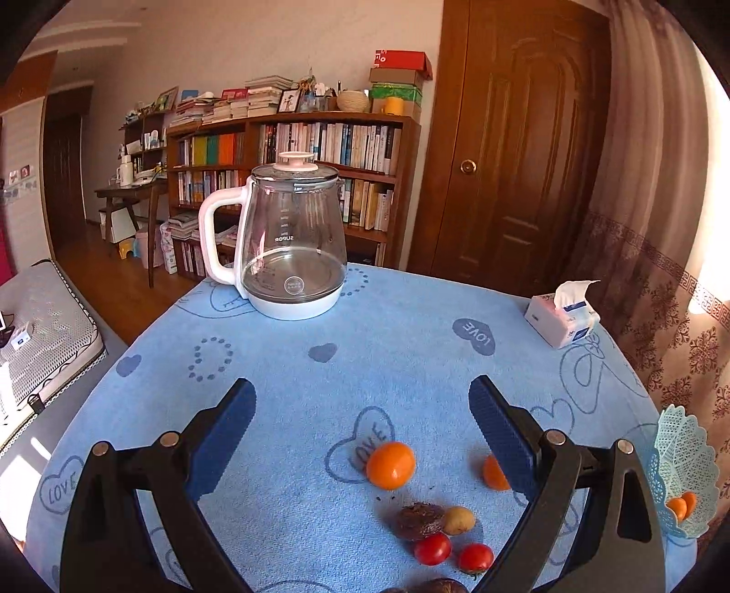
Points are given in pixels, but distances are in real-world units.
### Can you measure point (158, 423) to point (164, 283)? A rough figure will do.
2020 mm

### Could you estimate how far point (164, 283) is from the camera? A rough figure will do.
1724 mm

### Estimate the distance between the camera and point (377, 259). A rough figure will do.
1296 mm

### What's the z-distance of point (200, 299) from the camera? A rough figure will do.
353 mm

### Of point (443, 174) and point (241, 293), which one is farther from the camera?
Point (443, 174)

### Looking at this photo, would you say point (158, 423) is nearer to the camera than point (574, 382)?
Yes

